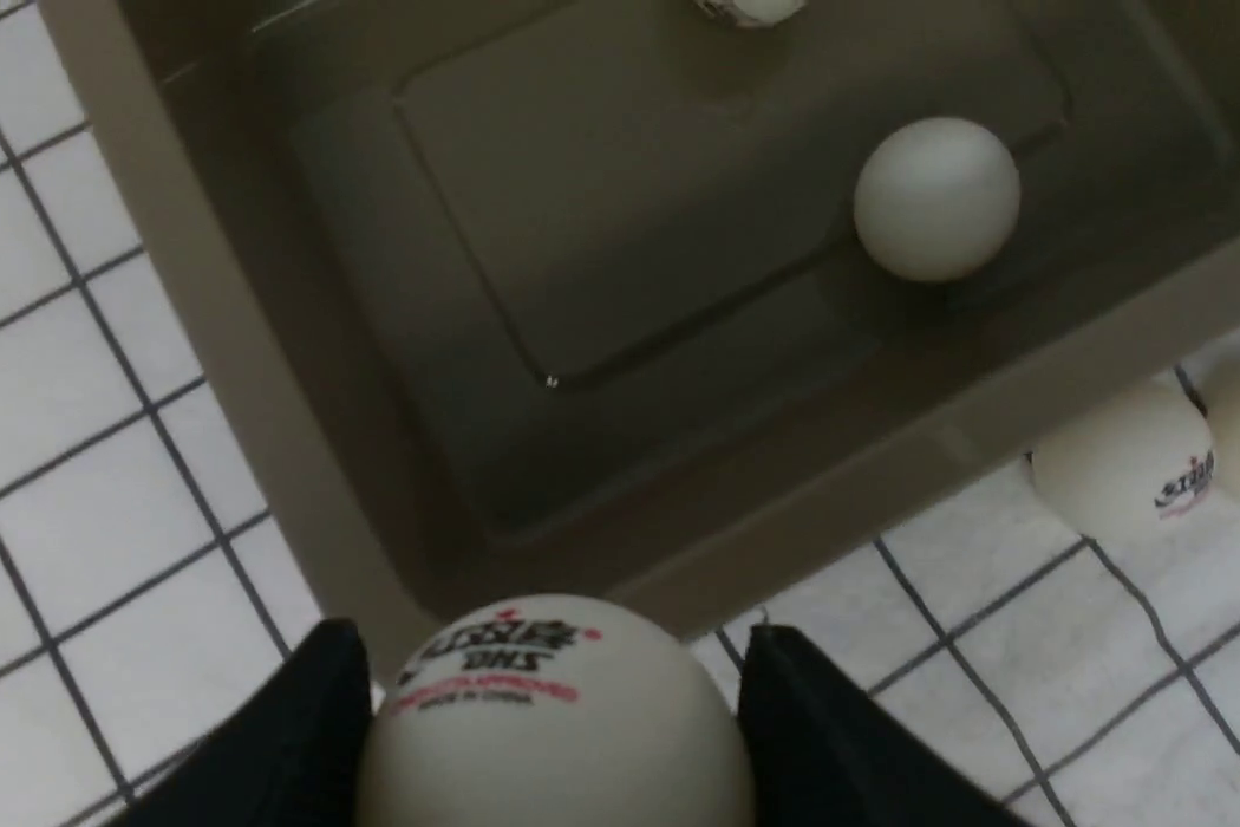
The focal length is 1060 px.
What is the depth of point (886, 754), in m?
0.09
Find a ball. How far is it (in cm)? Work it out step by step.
Location: (556, 740)
Edge pixels: (373, 723), (736, 723)
Apparent span = 736 - 373 = 363 px
Actual span: about 3.6 cm
Distance from the camera = focal length * actual span / apparent span = 1060 * 3.6 / 363 = 10.5 cm
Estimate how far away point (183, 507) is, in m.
0.27
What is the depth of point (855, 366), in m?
0.28
